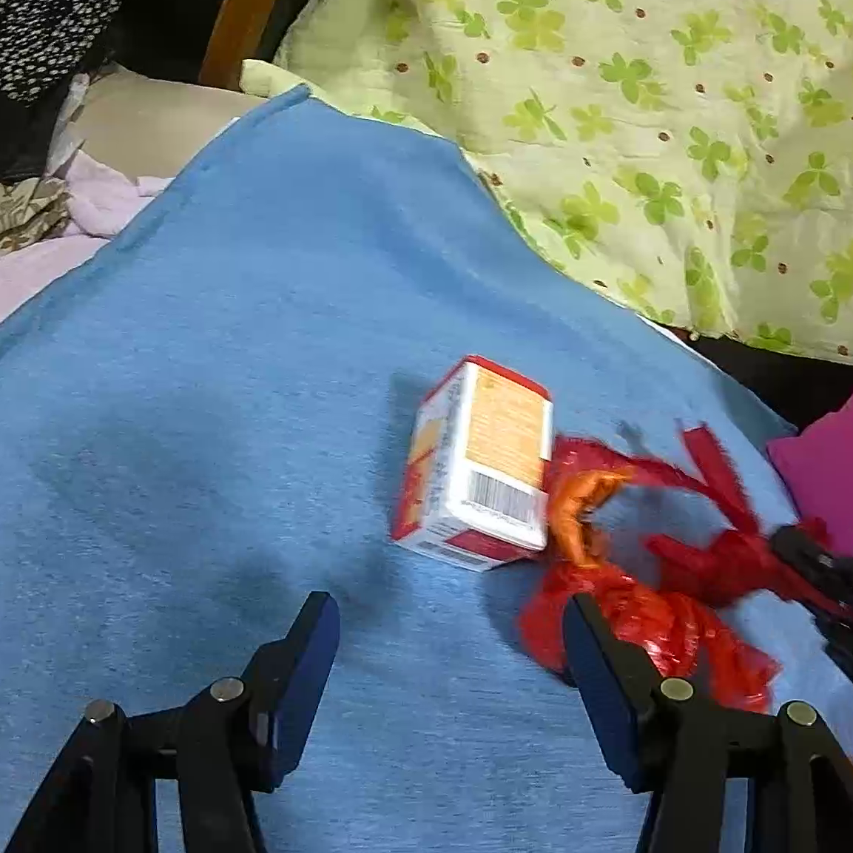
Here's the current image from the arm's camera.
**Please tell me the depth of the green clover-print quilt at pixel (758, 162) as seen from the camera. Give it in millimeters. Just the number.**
519

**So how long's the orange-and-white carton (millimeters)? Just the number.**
91

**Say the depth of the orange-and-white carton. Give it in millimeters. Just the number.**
167

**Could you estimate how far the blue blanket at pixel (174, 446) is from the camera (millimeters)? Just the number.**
171

